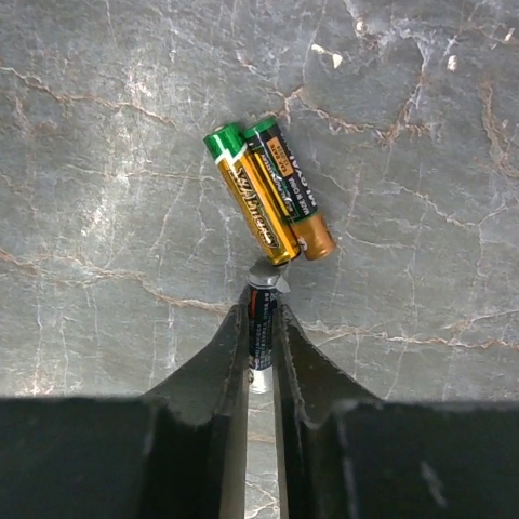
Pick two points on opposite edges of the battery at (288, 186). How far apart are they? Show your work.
Physical span ≈ 4.2 cm
Opposite edges: (257, 123), (323, 257)
Span in pixels = √((323 − 257)² + (257 − 123)²) = 149 px
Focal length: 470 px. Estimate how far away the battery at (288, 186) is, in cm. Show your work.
Depth = focal length × physical span / span in pixels = 470 × 4.2 / 149 = 13.2 cm
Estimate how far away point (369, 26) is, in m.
0.123
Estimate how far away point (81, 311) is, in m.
0.153
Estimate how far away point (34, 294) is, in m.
0.151
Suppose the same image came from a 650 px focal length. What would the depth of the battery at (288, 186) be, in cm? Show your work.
Depth = focal length × physical span / span in pixels = 650 × 4.2 / 149 = 18.3 cm
